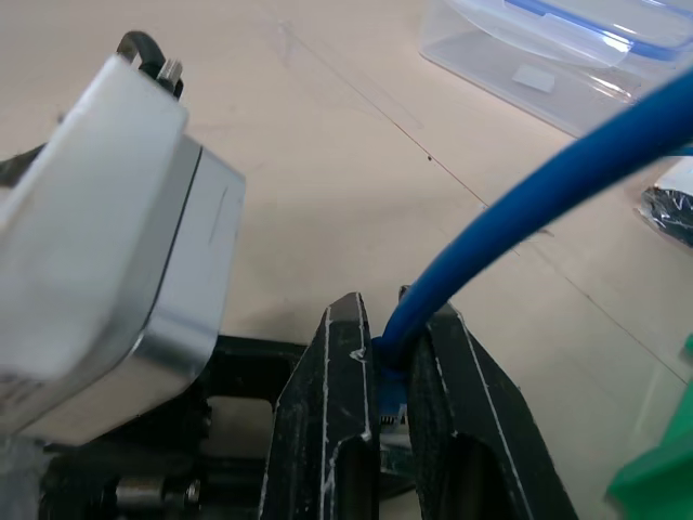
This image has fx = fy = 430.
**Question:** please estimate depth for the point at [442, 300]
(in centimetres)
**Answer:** approximately 6.6 centimetres

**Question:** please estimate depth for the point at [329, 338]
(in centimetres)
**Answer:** approximately 7.3 centimetres

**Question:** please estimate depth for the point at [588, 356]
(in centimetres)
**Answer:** approximately 17.4 centimetres

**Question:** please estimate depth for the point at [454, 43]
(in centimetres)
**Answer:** approximately 34.2 centimetres

